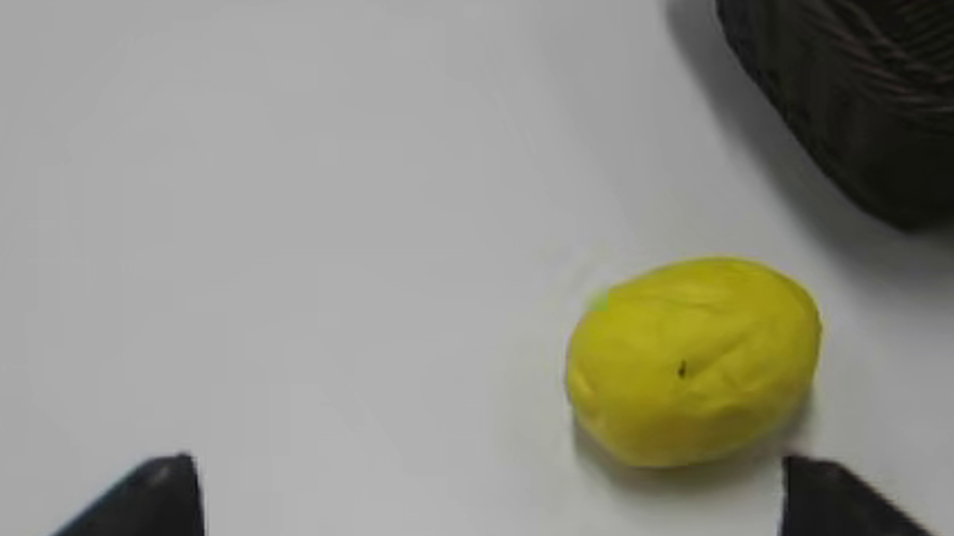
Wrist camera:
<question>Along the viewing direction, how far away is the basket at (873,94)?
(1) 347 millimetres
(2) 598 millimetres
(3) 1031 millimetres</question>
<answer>(1)</answer>
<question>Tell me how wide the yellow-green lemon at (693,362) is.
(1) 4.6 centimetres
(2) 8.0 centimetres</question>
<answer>(2)</answer>
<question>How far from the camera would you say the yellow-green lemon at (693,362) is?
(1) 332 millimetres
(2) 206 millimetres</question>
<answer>(1)</answer>
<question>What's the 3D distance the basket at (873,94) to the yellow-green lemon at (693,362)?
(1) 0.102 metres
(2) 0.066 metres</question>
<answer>(1)</answer>
